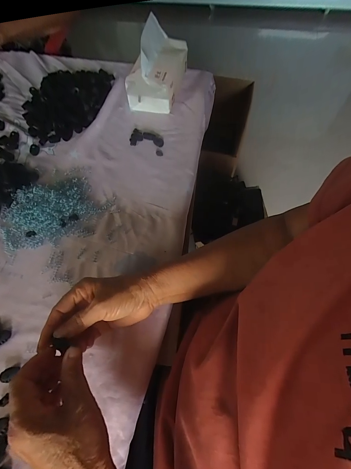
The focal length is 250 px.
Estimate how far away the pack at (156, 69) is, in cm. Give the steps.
Opposite edges: (160, 25), (130, 110)
Actual size ≈ 18.9 cm
Apparent size = sqrt((160 - 130)^2 + (110 - 25)^2) = 90 px
Depth = focal length * actual size / apparent size = 250 * 18.9 / 90 = 52.5 cm
